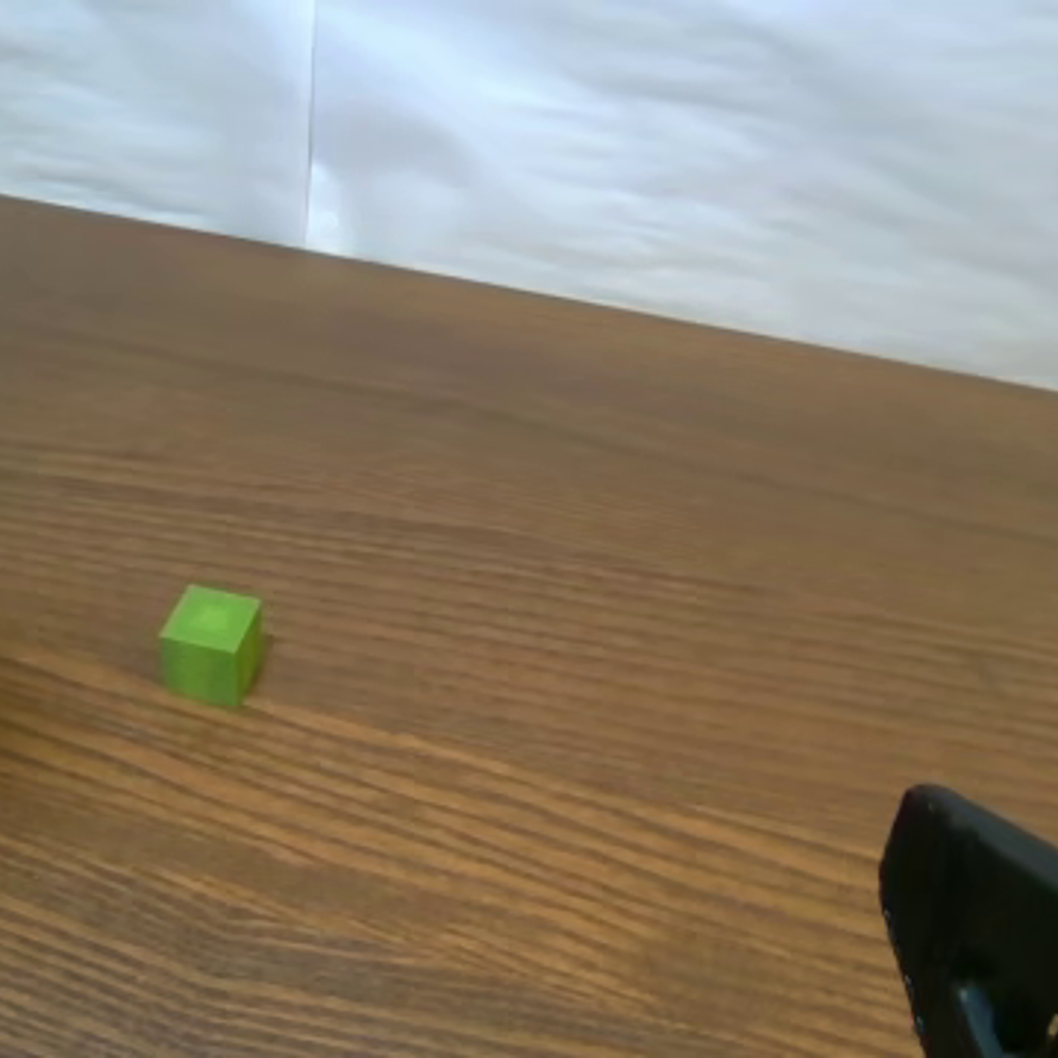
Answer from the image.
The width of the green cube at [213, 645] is 3.6 centimetres.
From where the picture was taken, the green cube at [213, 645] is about 31.5 centimetres away.
